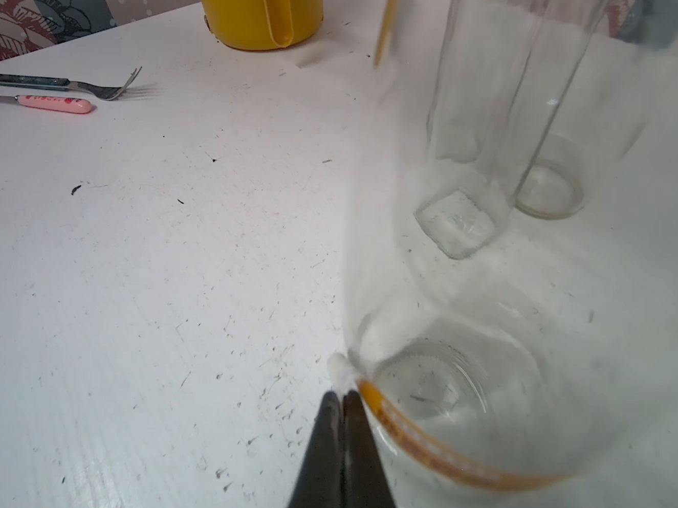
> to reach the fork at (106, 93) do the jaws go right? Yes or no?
no
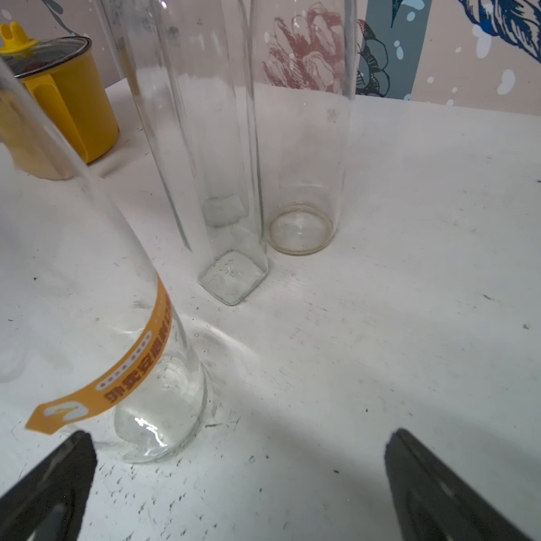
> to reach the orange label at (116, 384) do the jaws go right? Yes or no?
no
